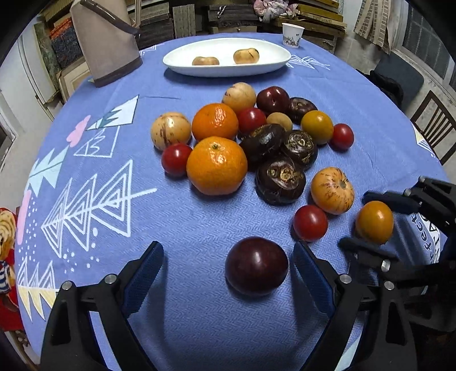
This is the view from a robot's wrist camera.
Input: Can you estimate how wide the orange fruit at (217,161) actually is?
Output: 44 mm or so.
